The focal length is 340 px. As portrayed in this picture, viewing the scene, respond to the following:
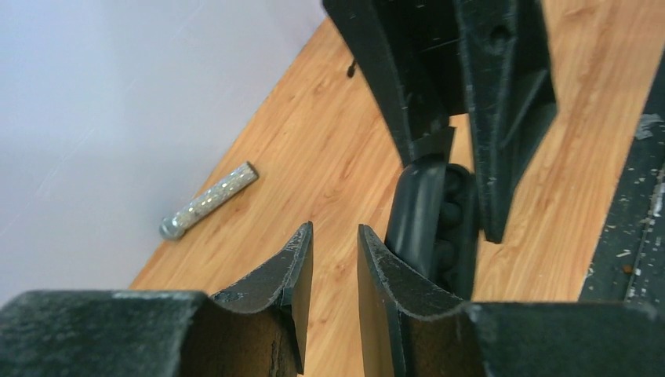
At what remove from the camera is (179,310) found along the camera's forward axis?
34 mm

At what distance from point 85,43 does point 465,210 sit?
26.35 inches

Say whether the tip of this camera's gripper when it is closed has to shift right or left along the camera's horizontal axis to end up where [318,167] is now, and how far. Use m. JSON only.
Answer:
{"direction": "left", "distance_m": 0.035}

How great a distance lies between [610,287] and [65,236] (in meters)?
0.801

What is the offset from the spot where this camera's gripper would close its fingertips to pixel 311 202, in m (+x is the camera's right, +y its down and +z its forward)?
(-0.045, 0.001, 0.438)

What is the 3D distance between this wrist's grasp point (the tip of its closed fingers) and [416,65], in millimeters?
89

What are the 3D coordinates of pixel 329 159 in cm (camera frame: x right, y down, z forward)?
(-1.6, -6.0, 62.1)

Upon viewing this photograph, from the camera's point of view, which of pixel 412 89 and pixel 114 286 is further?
pixel 114 286

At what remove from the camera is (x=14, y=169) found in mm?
521

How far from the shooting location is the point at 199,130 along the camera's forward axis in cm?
72.7

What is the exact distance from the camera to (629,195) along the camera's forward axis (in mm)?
381

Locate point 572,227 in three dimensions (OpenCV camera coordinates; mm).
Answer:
(269, 41, 386)

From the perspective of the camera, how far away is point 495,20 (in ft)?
0.392

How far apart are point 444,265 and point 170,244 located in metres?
0.703

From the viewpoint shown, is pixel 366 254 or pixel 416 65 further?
pixel 416 65

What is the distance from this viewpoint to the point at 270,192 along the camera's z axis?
25.53 inches

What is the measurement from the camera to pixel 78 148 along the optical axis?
1.886 feet

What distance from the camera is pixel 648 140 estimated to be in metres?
0.401

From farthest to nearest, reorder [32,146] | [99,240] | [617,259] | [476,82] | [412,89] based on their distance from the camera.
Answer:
[99,240] → [32,146] → [617,259] → [412,89] → [476,82]

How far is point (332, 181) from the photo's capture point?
23.25 inches

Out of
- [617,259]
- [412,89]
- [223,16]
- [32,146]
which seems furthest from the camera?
[223,16]

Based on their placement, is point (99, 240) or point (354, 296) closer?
point (354, 296)

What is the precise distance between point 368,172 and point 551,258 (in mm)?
286

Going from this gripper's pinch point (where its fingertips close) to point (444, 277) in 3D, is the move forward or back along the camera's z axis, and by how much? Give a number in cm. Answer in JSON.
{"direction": "back", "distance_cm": 2.5}

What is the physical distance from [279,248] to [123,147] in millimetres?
356

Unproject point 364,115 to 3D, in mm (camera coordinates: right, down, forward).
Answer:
(48, -145, 641)

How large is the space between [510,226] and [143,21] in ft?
2.250
